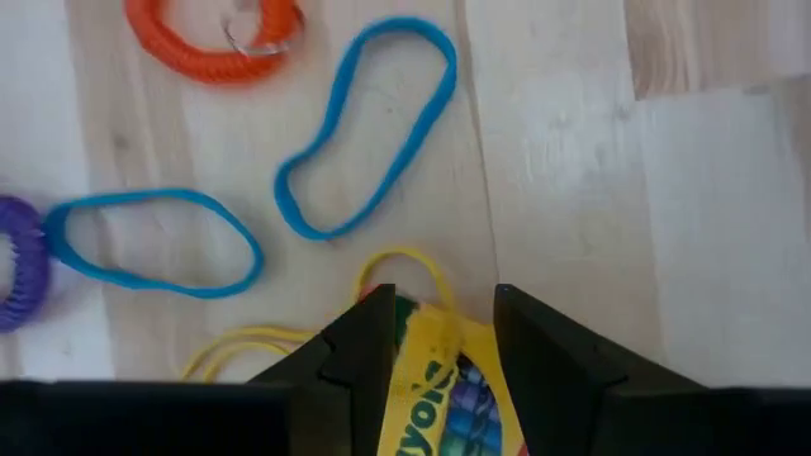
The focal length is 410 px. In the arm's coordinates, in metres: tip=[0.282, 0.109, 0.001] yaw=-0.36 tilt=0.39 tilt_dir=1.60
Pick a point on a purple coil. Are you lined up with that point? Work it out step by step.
Purple coil: pixel (23, 302)
Spot straight below the gripper: (448, 291)
Offset right in the image: about -0.139 m
Offset up in the image: about -0.006 m
Image right, in the arm's axes = (cos(yaw), sin(yaw)) = (cos(-0.36), sin(-0.36)) = (0.936, -0.352)
Image up, in the arm's axes = (-sin(yaw), cos(yaw)) = (0.352, 0.936)
Move = offset right * image right + offset up * image up = -0.139 * (0.936, -0.352) + (-0.006) * (0.352, 0.936) = (-0.132, 0.043) m
New position = tip + move = (0.282, 0.109) + (-0.132, 0.043) = (0.150, 0.152) m
Length of the move = sqrt((-0.132)^2 + 0.043^2) = 0.139 m
Lined up (within 0.02 m)? 0.139 >= 0.02, so no
